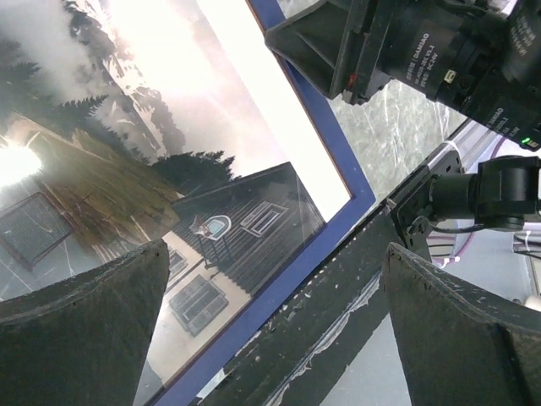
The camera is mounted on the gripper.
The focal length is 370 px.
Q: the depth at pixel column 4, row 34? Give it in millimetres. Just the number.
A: 218
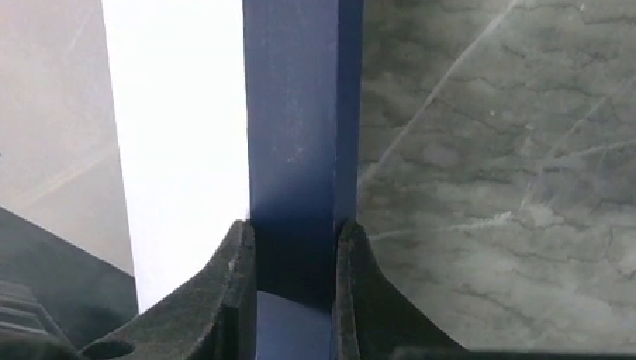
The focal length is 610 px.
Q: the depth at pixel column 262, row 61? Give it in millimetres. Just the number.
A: 122
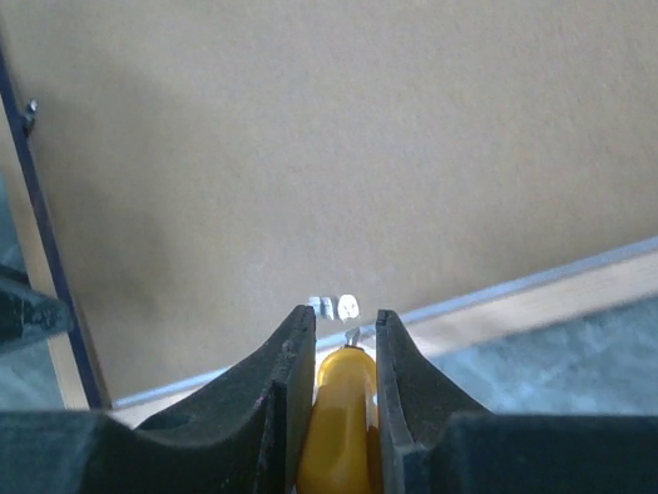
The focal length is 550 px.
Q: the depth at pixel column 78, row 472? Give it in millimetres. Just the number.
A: 32
